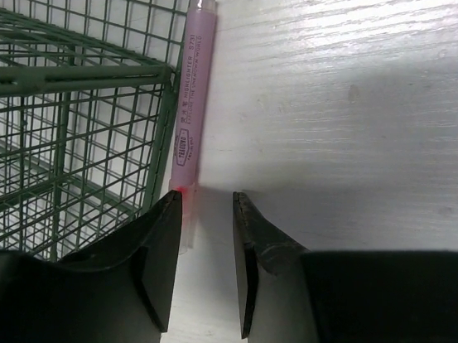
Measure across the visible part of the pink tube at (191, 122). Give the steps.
Physical span ≈ 1.2 cm
Edge pixels: (176, 121), (202, 124)
Span in the image = √((202 − 176)² + (124 − 121)²) = 26 px
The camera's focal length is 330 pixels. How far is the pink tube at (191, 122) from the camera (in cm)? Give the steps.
Depth = focal length × physical span ÷ span in the image = 330 × 1.2 ÷ 26 = 15.2 cm
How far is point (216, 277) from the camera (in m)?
0.17
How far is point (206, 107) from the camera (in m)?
0.15
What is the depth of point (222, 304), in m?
0.17
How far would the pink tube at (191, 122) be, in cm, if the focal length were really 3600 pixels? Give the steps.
Depth = focal length × physical span ÷ span in the image = 3600 × 1.2 ÷ 26 = 166.2 cm
